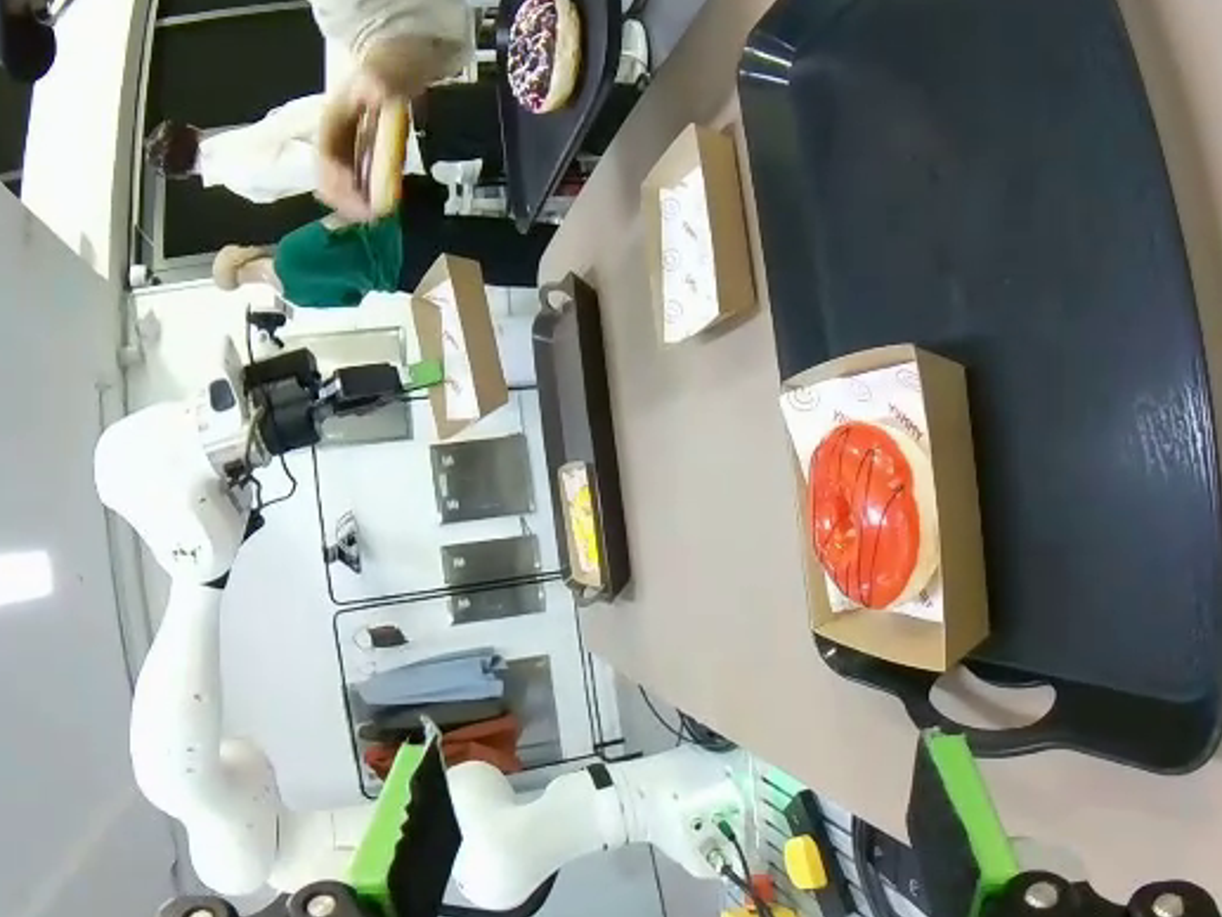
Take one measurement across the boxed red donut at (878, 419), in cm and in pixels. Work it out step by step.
Physical size ~ 14.7 cm
Edges: (867, 352), (909, 666)
Apparent size = sqrt((909 - 867)**2 + (666 - 352)**2) = 317 px
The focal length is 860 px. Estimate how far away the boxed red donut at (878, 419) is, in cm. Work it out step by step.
Depth = focal length * physical size / apparent size = 860 * 14.7 / 317 = 39.9 cm
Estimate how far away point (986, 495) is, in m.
0.363
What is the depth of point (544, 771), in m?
4.604
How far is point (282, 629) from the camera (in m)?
4.215
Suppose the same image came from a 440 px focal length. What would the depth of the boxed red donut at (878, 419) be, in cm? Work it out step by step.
Depth = focal length * physical size / apparent size = 440 * 14.7 / 317 = 20.4 cm
